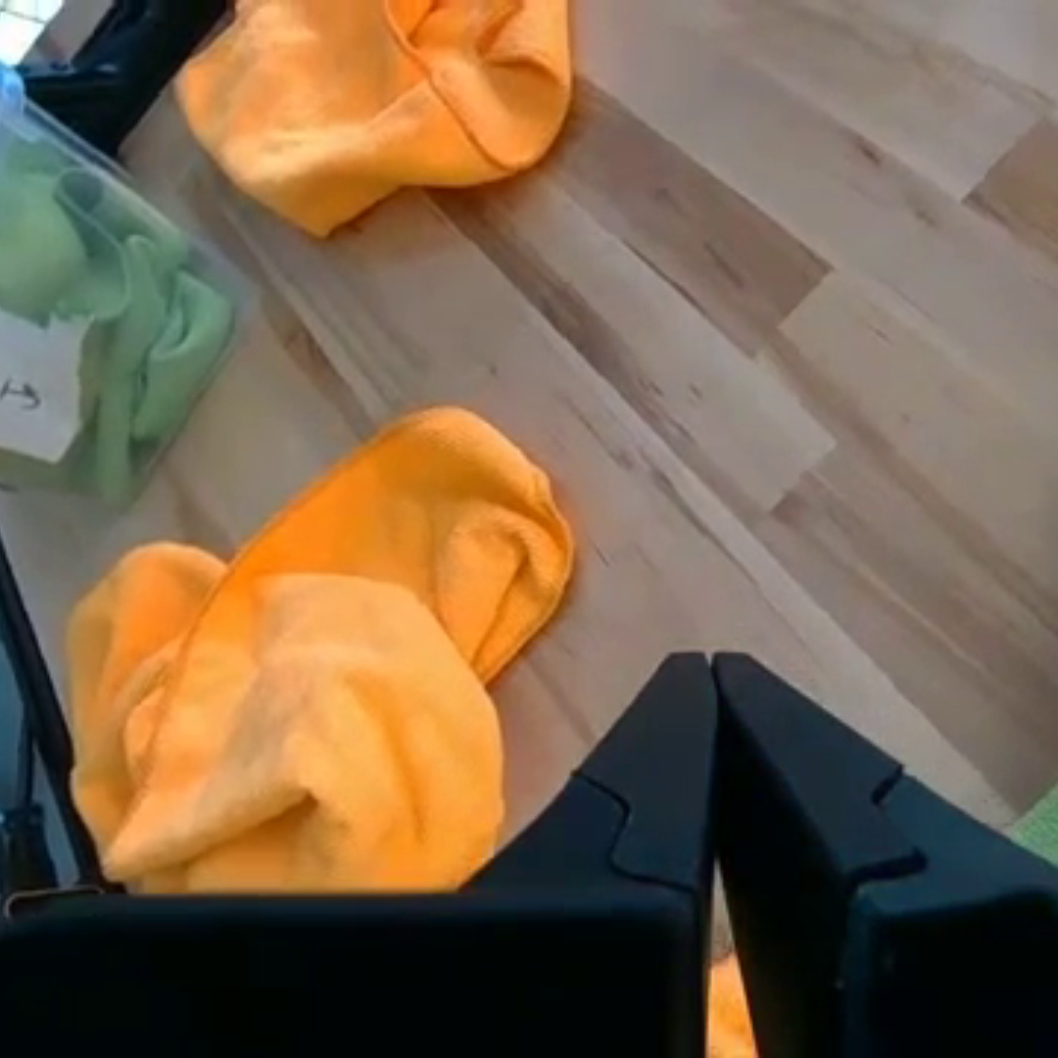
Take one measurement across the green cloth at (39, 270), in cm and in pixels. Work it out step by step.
True span: about 15.5 cm
Edge pixels: (5, 483), (59, 147)
Span in the image = sqrt((59 - 5)^2 + (483 - 147)^2) = 340 px
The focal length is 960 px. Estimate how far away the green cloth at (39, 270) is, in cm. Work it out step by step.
Depth = focal length * true span / span in the image = 960 * 15.5 / 340 = 43.8 cm
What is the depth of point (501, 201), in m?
0.431
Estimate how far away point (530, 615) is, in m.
0.360
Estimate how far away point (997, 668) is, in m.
0.285
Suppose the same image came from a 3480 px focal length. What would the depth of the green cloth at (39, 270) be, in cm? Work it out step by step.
Depth = focal length * true span / span in the image = 3480 * 15.5 / 340 = 158.6 cm
